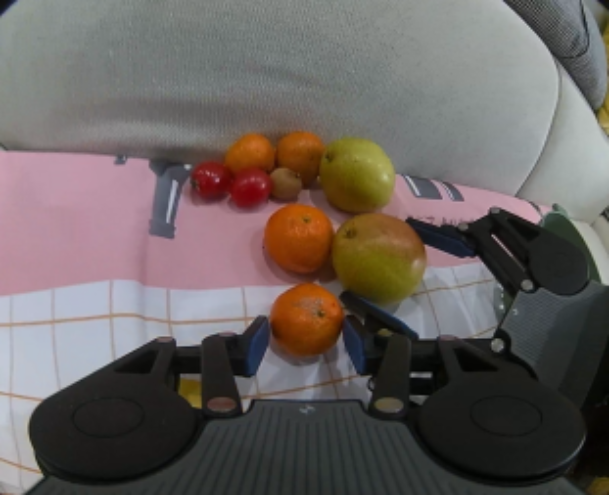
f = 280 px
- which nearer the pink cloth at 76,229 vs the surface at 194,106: pink cloth at 76,229
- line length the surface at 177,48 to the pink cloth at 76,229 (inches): 6
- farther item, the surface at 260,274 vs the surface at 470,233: surface at 260,274
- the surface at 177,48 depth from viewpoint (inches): 6
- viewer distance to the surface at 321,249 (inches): 7
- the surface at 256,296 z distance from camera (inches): 7
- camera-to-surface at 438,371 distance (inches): 3
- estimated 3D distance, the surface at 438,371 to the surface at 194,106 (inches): 10
